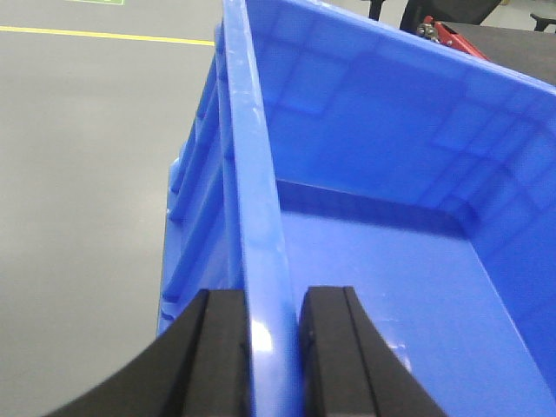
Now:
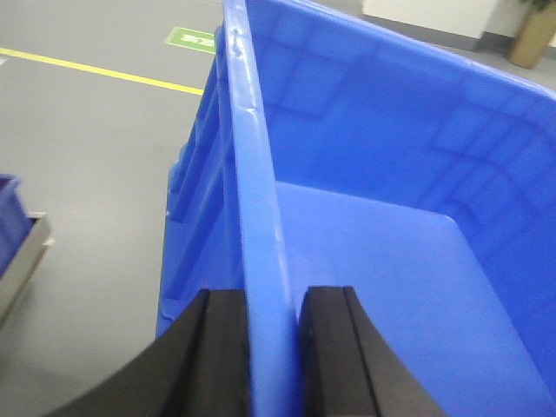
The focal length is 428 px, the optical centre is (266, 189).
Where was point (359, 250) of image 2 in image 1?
[355, 250]
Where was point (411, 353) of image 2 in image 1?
[407, 352]
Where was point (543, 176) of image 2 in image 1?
[539, 177]
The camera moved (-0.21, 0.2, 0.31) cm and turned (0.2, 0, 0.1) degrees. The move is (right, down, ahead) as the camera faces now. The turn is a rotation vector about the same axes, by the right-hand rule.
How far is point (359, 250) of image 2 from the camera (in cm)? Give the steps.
Same point in image 1: (355, 250)
Lens distortion: small
With the camera's turn undone = (355, 250) rotated by (-0.2, 0, -0.1) degrees = (355, 251)
Shift in x = 355 - 359 = -4 px, too small to triangulate
Depth by eye ~ 37.7 cm
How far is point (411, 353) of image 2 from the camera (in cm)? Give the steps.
Same point in image 1: (407, 352)
Lens distortion: small
With the camera's turn undone = (407, 352) rotated by (-0.2, 0, -0.1) degrees = (407, 353)
Shift in x = 407 - 411 = -4 px, too small to triangulate
Depth by eye ~ 35.8 cm
